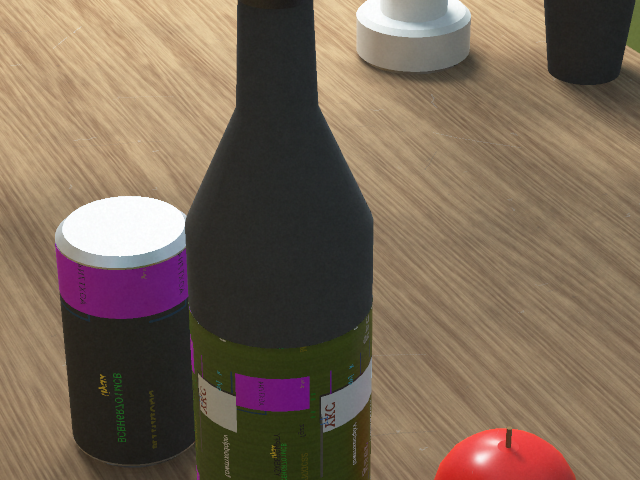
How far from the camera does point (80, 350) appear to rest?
2.734 ft

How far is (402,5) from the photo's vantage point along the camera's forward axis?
125.5 centimetres

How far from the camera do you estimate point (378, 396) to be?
91.5 cm

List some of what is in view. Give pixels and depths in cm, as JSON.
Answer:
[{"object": "can", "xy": [127, 330], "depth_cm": 81.8}]

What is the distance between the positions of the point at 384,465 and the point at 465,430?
51 millimetres

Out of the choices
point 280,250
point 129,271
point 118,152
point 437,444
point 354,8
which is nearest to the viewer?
point 280,250

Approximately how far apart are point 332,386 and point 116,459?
0.19 m

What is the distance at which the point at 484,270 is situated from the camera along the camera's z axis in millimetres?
1026

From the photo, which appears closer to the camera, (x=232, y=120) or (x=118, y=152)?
(x=232, y=120)

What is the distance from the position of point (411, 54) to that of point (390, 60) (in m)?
0.02

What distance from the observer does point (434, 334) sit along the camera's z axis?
967 millimetres

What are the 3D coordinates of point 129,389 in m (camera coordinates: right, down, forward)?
(-0.091, 0.072, 0.835)

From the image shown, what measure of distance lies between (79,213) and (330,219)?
0.672ft

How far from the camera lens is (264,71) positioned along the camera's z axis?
650mm

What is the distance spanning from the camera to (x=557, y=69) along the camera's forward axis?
1.25 m

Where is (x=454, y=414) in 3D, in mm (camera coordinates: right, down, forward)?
(70, 90, 901)

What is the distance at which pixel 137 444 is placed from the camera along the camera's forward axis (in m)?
0.85

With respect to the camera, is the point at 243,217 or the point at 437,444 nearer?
the point at 243,217
